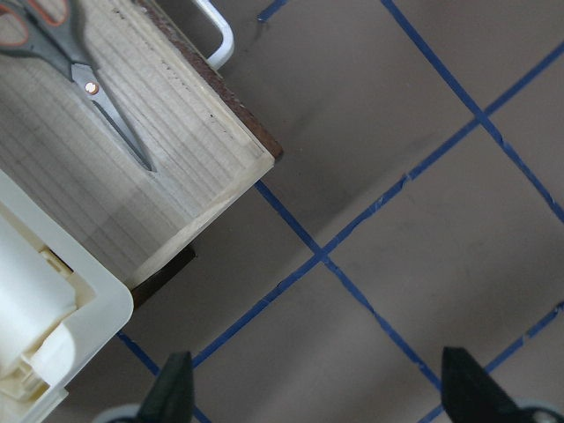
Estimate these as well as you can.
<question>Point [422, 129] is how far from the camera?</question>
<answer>Approximately 18.3 inches.</answer>
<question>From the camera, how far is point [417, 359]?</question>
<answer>Approximately 19.1 inches.</answer>
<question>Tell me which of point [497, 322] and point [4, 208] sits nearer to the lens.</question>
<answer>Point [4, 208].</answer>
